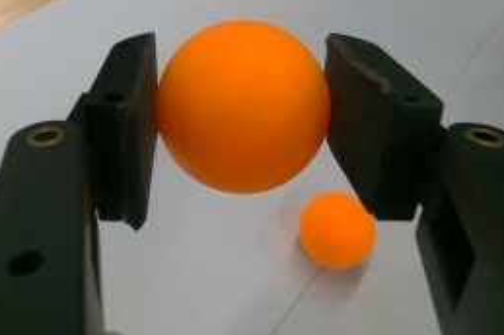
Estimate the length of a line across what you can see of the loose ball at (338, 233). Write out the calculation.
Actual size ≈ 3.9 cm
Edge pixels: (308, 203), (364, 259)
Apparent size = √((364 − 308)² + (259 − 203)²) = 79 px
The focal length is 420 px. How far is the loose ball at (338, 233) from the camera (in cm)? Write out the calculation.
Depth = focal length × actual size ÷ apparent size = 420 × 3.9 ÷ 79 = 20.7 cm
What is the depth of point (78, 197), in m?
0.06
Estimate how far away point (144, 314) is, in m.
0.22
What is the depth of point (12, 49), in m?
0.33
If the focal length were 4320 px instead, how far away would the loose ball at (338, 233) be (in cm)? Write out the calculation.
Depth = focal length × actual size ÷ apparent size = 4320 × 3.9 ÷ 79 = 213.3 cm
